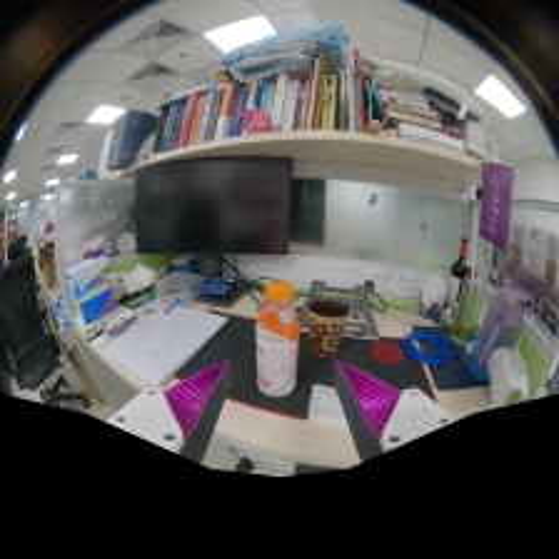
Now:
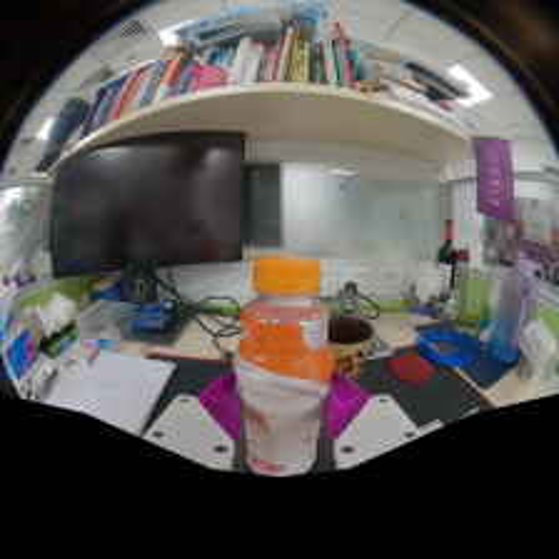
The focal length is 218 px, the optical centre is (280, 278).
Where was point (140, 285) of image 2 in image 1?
[211, 264]
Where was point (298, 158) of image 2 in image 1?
[337, 176]
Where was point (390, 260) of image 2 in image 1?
[408, 267]
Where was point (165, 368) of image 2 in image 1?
[221, 320]
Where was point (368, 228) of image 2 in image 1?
[391, 238]
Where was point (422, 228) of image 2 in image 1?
[442, 242]
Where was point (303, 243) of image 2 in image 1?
[336, 245]
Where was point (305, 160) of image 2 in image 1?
[342, 179]
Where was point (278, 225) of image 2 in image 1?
[318, 229]
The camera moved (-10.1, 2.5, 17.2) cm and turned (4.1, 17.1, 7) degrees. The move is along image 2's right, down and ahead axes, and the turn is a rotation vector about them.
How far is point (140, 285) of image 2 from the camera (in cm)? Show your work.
Match in image 1: (211, 264)
Lens distortion: too large to triangulate
Estimated depth ≈ 50.0 cm
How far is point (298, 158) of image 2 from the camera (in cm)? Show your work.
Match in image 1: (337, 176)
Lens distortion: too large to triangulate
Estimated depth ≈ 50.4 cm
